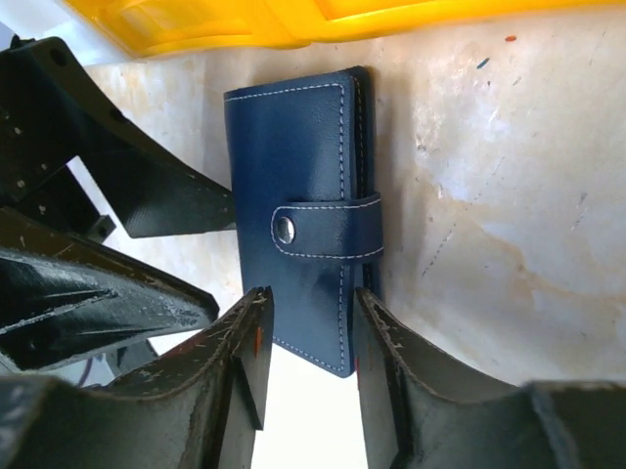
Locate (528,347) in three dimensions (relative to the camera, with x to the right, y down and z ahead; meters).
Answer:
(0.063, 0.033, 0.121)

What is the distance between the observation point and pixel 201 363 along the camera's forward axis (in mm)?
81

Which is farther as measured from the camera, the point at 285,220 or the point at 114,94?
the point at 114,94

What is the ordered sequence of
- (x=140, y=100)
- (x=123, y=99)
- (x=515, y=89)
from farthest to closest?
1. (x=123, y=99)
2. (x=140, y=100)
3. (x=515, y=89)

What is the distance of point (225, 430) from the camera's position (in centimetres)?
6.5

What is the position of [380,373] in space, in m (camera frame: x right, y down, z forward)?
(0.012, 0.025, 0.076)

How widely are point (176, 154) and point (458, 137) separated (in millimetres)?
187

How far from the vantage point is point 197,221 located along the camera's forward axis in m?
0.21

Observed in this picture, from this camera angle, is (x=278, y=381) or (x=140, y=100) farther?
(x=140, y=100)

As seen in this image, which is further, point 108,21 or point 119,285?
point 108,21

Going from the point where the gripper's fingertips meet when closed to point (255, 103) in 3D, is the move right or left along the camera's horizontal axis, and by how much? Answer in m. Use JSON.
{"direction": "left", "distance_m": 0.020}

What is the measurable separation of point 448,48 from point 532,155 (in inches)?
1.55

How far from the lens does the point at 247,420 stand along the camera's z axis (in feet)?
0.28

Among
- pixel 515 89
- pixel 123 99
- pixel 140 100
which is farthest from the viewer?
pixel 123 99

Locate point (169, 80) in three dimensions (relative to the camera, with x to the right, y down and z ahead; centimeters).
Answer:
(-8.4, -9.0, 24.8)

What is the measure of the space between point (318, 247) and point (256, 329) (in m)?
0.05

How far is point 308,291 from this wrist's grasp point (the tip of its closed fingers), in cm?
0.9

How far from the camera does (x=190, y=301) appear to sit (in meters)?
0.15

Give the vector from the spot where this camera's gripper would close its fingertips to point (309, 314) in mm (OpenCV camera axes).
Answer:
(0, 8, 10)

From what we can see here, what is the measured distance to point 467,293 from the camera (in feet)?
0.43

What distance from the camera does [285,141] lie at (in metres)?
0.15

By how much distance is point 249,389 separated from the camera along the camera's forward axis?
3.45 inches

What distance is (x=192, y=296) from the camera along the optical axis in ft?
0.50

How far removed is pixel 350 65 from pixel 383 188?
0.146 feet

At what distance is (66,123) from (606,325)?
0.21 metres

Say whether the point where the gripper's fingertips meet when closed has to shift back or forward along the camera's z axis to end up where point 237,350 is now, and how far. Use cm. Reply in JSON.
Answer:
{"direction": "back", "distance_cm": 5.8}
